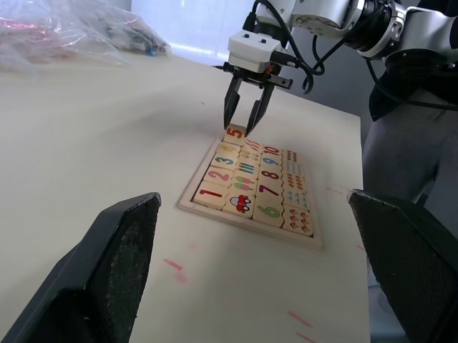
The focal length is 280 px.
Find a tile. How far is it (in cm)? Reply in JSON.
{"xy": [210, 194], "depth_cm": 26.1}
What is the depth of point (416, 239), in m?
0.067
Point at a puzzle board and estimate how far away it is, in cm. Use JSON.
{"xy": [248, 185], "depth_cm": 29.5}
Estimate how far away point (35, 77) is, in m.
0.408
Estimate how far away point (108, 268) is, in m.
0.061
